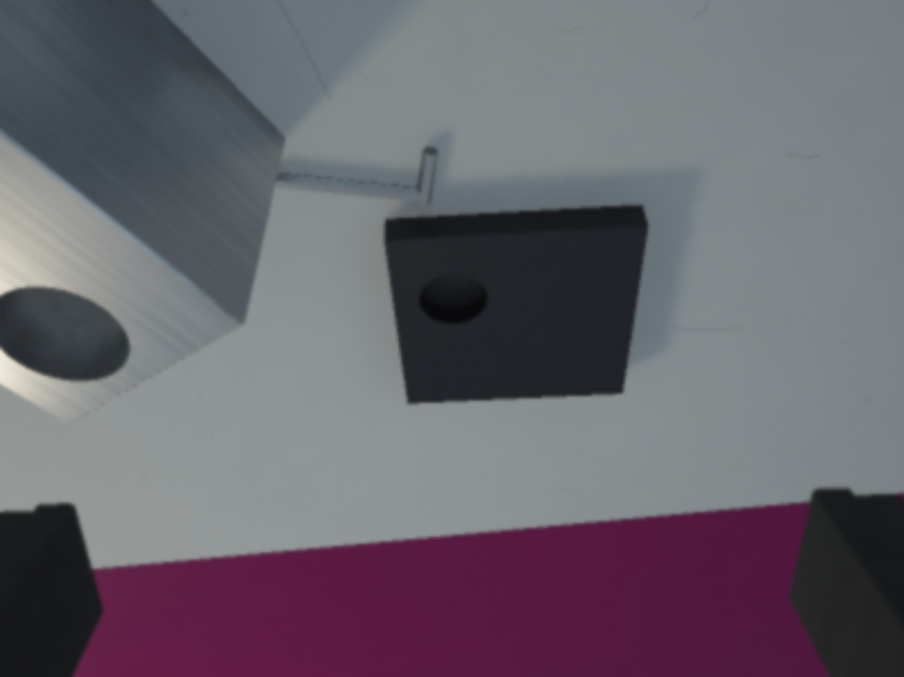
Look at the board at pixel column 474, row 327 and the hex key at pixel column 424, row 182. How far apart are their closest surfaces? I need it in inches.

0.2 inches

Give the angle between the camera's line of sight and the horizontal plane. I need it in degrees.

44°

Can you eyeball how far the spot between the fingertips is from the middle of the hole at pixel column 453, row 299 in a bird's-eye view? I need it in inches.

1.9 inches

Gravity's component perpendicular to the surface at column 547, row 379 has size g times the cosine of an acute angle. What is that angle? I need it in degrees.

0°

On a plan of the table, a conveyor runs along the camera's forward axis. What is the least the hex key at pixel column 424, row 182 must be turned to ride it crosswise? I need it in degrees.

8°

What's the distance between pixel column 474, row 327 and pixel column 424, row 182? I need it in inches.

1.9 inches

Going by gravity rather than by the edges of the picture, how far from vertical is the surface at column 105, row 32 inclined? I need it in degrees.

0°

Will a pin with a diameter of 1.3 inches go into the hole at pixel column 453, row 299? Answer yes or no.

no

